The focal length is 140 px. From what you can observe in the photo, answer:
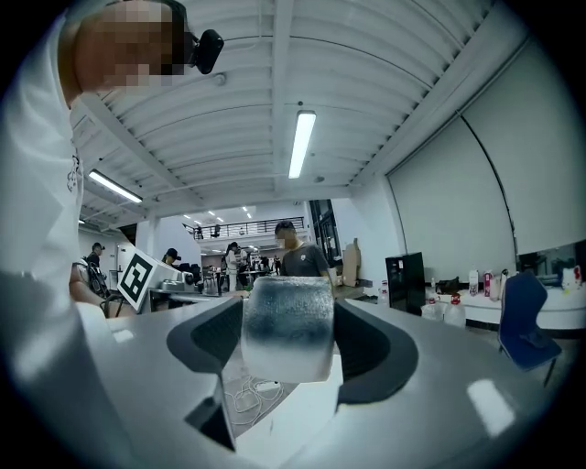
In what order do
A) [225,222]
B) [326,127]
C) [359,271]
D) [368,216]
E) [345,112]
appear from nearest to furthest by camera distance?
[345,112] < [326,127] < [368,216] < [359,271] < [225,222]

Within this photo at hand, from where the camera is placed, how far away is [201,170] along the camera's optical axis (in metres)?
2.196

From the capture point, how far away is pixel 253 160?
224.0cm

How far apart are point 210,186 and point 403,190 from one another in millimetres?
3974

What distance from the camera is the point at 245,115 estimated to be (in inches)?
53.61

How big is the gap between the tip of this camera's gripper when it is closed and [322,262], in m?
1.273

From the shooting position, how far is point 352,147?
210.2 cm

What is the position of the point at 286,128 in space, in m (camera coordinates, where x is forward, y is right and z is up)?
(1.656, -0.046, 1.407)

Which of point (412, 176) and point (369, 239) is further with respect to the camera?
point (369, 239)

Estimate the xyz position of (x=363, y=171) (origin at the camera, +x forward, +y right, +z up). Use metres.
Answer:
(2.815, 1.691, 1.350)

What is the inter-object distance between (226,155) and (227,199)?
1.400m

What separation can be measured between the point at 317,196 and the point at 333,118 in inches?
80.84

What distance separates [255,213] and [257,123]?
4283 millimetres

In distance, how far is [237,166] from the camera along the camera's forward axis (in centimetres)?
230.6

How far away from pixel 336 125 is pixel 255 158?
139.8 cm

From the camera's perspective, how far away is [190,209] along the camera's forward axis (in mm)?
3073

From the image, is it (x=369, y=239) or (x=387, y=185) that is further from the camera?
(x=369, y=239)

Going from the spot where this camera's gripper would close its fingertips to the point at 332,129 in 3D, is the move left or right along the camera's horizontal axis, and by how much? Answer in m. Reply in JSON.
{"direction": "right", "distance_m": 0.650}

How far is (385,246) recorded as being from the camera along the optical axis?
2567 mm

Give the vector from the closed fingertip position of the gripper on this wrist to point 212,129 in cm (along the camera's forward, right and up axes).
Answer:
(133.6, -100.2, 138.3)

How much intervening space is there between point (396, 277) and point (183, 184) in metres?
4.192

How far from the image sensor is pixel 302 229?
228.68 inches

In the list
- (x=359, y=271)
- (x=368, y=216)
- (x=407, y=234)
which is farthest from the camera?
(x=359, y=271)

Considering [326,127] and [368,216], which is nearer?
[326,127]

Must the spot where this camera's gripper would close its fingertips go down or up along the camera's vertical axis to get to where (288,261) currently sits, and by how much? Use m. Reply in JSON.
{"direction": "down", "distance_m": 0.271}

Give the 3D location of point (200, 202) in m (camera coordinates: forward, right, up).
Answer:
(3.138, -2.254, 0.702)

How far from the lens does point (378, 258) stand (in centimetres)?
278.0
